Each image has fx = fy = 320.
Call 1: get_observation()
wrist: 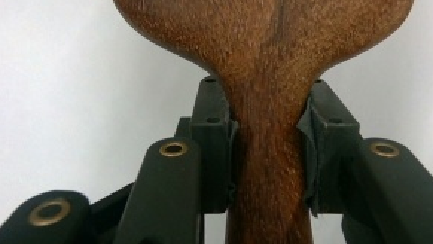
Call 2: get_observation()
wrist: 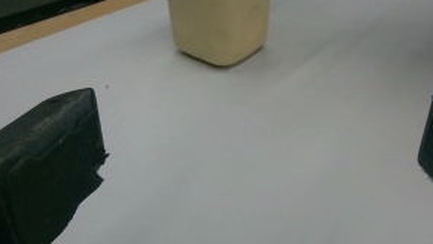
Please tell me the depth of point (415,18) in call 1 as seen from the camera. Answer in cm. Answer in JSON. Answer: {"estimate_cm": 17.5}
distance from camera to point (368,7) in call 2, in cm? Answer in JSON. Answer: {"estimate_cm": 44.0}
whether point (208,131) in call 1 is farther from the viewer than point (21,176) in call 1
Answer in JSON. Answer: {"estimate": false}
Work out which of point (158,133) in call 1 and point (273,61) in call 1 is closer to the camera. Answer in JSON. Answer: {"estimate": "point (273,61) in call 1"}
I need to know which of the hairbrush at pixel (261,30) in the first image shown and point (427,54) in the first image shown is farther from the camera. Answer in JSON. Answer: {"estimate": "point (427,54) in the first image shown"}
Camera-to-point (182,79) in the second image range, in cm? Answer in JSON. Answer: {"estimate_cm": 31.4}
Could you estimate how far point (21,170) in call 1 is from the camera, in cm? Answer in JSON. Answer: {"estimate_cm": 17.3}
